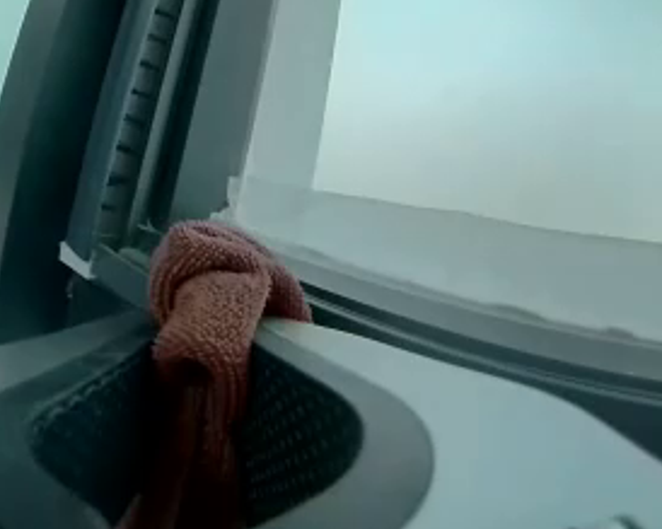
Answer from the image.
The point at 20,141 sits 5in from the camera.
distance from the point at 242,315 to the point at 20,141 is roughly 6in
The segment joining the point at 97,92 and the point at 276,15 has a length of 5in.
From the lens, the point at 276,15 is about 8in away.
